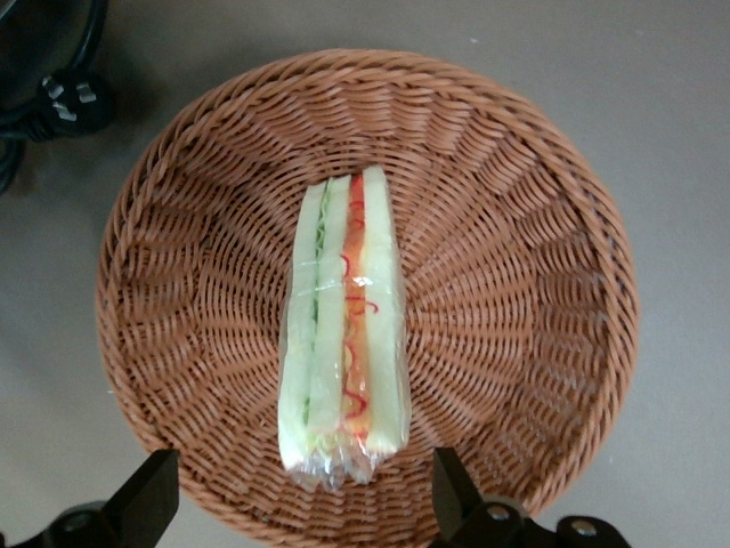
Q: How far back from the lens is the surface at (126,354)?
A: 24.7 cm
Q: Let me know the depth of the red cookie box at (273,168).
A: can't see any red cookie box
Q: Point to the basket, then give the depth in cm.
A: (535,206), 24.4 cm
